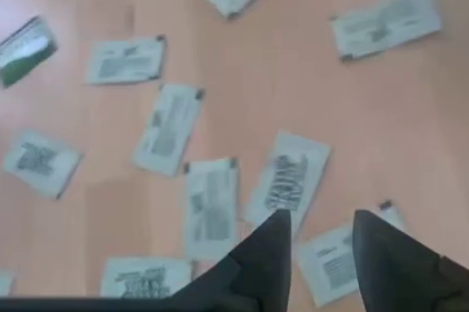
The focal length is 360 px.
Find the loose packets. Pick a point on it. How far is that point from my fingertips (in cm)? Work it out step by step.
Where the fingertips would meet: pixel (321, 238), depth ≈ 10.9 cm
Loose packets: pixel (290, 182), depth ≈ 21.6 cm
Ahead = object depth - fingertip depth = 21.6 - 10.9 = 10.7 cm
Right of the fingertips ≈ -0.8 cm
Down from the fingertips ≈ -1.5 cm
Distance = sqrt(ahead^2 + right^2 + down^2) = sqrt(10.7^2 + (-0.8)^2 + (-1.5)^2) = 10.8 cm
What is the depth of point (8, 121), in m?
0.275
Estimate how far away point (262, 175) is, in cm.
22.1
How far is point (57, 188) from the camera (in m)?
0.250
